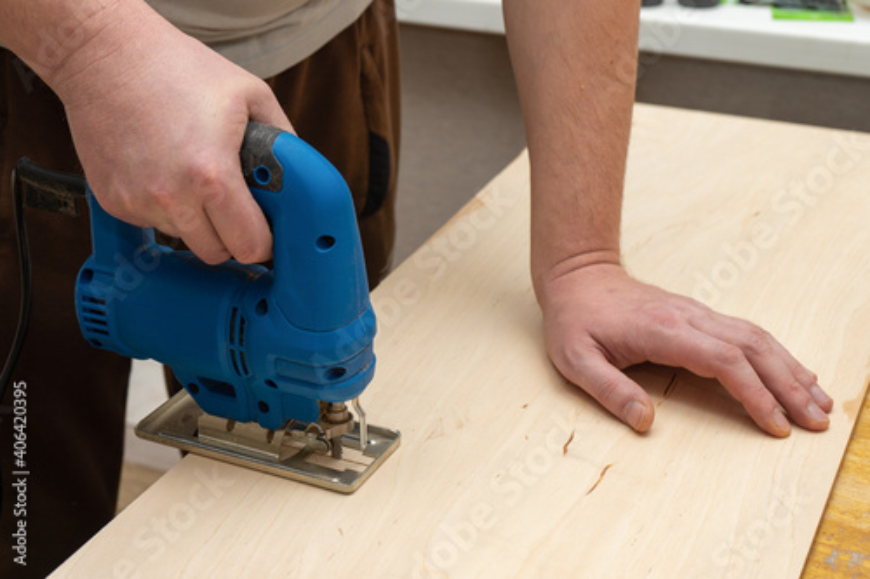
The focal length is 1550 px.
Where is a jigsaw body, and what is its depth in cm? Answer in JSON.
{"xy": [249, 319], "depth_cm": 83.8}
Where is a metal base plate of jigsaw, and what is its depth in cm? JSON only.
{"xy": [254, 458], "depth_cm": 88.4}
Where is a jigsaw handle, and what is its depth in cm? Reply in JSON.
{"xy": [294, 230], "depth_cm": 80.4}
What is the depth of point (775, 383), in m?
0.92
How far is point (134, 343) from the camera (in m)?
0.87
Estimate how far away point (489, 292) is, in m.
1.05
